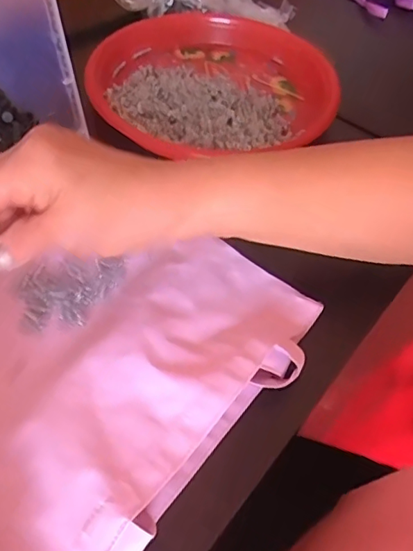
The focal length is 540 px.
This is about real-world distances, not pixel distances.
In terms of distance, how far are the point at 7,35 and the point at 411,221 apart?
326 millimetres

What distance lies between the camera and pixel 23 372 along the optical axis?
328 mm

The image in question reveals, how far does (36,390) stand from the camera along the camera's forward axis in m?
0.316

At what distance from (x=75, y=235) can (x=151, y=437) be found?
4.62 inches

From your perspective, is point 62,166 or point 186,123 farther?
point 186,123

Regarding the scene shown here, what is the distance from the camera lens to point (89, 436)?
0.961 feet

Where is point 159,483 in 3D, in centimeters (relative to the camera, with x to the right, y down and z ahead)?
(-2.4, 10.6, 28.0)

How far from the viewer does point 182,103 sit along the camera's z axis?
497mm

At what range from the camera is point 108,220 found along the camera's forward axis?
26.9cm

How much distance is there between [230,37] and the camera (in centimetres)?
58.5

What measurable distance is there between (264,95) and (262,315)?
266mm

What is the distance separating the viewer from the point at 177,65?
1.827 ft

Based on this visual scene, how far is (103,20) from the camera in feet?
2.154

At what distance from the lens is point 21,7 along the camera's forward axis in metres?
0.375

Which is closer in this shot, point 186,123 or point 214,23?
point 186,123

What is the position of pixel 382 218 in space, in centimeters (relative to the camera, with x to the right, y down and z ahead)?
(10.4, -3.4, 31.5)

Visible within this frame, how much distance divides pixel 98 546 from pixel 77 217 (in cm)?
15.8

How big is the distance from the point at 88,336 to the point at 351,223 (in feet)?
0.579

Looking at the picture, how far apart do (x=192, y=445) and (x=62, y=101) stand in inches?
11.10

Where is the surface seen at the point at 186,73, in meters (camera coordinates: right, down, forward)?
(-0.021, -0.205, 0.536)

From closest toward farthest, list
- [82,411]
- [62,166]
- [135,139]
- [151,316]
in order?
[62,166] < [82,411] < [151,316] < [135,139]

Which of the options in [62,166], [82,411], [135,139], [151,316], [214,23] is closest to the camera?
[62,166]

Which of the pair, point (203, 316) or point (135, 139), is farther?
point (135, 139)
